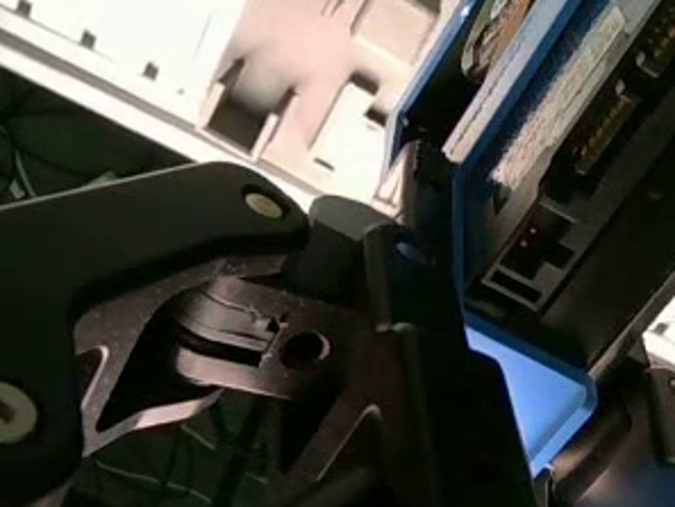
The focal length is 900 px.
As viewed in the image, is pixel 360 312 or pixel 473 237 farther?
pixel 473 237

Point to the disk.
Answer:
(610, 32)

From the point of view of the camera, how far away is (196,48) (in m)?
0.54

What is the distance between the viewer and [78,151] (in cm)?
154.4

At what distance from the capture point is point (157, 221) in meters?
0.10

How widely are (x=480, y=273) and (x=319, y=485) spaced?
5.6cm

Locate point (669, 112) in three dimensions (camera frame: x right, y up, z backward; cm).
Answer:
(4.4, 1.9, -11.7)

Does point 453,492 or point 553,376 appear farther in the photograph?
point 553,376

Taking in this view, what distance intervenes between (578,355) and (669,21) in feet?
0.16

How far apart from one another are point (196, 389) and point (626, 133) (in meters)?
0.07

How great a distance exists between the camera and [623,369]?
0.13 m

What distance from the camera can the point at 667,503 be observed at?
0.10 m

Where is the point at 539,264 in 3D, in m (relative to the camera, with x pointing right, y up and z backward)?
(0.030, -0.002, -0.129)

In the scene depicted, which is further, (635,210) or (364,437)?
(635,210)

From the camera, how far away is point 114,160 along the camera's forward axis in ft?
5.05

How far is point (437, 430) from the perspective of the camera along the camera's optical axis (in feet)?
0.28

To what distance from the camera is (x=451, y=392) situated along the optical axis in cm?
9.2
